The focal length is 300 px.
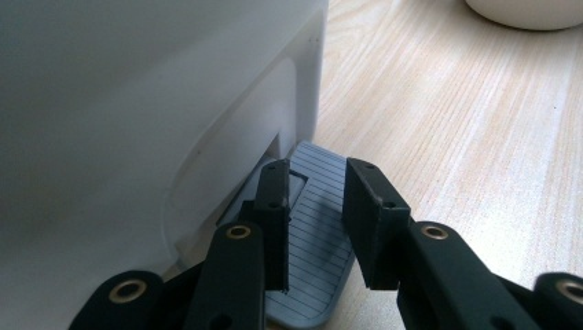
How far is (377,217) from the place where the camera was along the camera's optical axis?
7.0cm

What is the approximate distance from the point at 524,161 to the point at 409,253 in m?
0.111

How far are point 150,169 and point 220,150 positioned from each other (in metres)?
0.020

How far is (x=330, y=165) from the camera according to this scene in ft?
0.369

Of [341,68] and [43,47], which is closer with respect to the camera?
[43,47]

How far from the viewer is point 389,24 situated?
0.700 feet

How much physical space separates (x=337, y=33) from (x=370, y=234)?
176 mm

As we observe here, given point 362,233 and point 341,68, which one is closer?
point 362,233

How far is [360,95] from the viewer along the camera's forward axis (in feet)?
0.559

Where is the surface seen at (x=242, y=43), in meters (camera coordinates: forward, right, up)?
(0.063, -0.010, 0.026)

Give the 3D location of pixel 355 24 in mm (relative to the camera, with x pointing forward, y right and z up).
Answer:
(216, 46, 103)

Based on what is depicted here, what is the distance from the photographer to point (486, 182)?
0.132m

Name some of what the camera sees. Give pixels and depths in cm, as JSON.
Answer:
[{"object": "grey ribbed pedal", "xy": [310, 241], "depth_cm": 9.5}]

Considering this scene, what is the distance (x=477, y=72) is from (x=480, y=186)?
84mm

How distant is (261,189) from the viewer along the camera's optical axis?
0.267ft

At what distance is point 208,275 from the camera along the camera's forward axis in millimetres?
54

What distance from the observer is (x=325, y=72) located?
0.186 meters

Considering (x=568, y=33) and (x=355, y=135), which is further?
(x=568, y=33)
